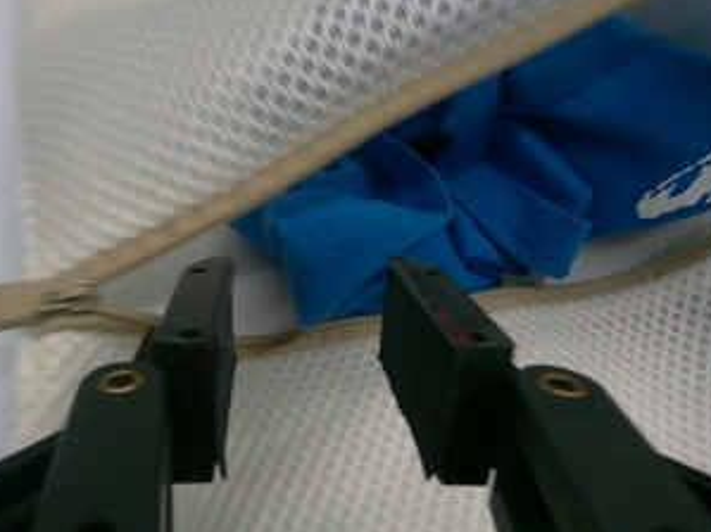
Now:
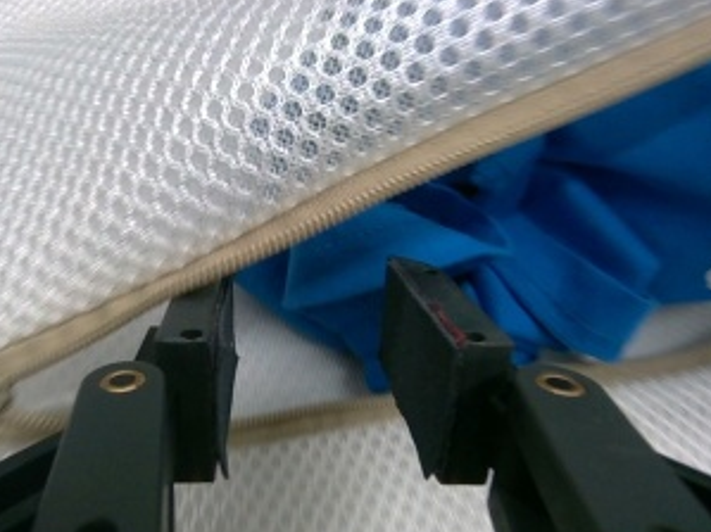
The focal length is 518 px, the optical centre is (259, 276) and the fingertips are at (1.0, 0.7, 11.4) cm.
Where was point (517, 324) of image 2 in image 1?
[481, 250]
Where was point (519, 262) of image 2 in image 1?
[483, 201]
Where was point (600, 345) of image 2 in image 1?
[549, 261]
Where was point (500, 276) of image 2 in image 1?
[467, 212]
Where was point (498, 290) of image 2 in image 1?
[465, 223]
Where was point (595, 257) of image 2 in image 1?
[543, 192]
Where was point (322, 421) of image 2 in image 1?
[327, 335]
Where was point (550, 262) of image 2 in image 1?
[508, 198]
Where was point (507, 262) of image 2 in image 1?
[474, 201]
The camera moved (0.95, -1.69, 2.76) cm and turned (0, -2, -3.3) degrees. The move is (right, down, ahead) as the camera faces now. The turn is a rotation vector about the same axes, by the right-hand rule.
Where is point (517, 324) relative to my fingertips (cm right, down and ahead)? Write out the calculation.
Match in image 1: (481, 250)
Lens distortion: small
Without the rotation = (481, 250) rotated by (0, 2, 3.3) degrees = (504, 263)
Shift in y = 263 - 324 = -61 px
Pixels from centre = 263 - 276 = -13 px
Depth = (focal length * move down - pixels from centre * move ahead) / shift = (518 * (-1.69) - (-13) * 2.76) / (-61) = (-875.42 - (-35.88)) / (-61) = -839.54 / (-61) = 13.8 cm
Right of the camera = (x - centre x) * depth / focal length = (517 - 259) * 13.8 / 518 = 6.9 cm
Down from the camera = (y - centre y) * depth / focal length = (324 - 276) * 13.8 / 518 = 1.3 cm
From the fingertips = (right, down, depth) - fingertips = (6.9, 1.3, 13.8) - (1.0, 0.7, 11.4) = (5.9, 0.6, 2.4) cm
Between the fingers? no
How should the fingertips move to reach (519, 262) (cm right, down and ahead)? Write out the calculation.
Match in image 1: (483, 201)
Lens distortion: small
Without the rotation = (483, 201) rotated by (0, 2, 3.3) degrees = (509, 214)
Shift in y = 214 - 262 = -48 px
Pixels from centre = 214 - 276 = -62 px
Depth = (focal length * move down - pixels from centre * move ahead) / shift = (518 * (-1.69) - (-62) * 2.76) / (-48) = (-875.42 - (-171.12)) / (-48) = -704.3 / (-48) = 14.7 cm
Right of the camera = (x - centre x) * depth / focal length = (519 - 259) * 14.7 / 518 = 7.4 cm
Down from the camera = (y - centre y) * depth / focal length = (262 - 276) * 14.7 / 518 = -0.4 cm
From the fingertips = (right, down, depth) - fingertips = (7.4, -0.4, 14.7) - (1.0, 0.7, 11.4) = (6.4, -1.1, 3.3) cm
Between the fingers? no
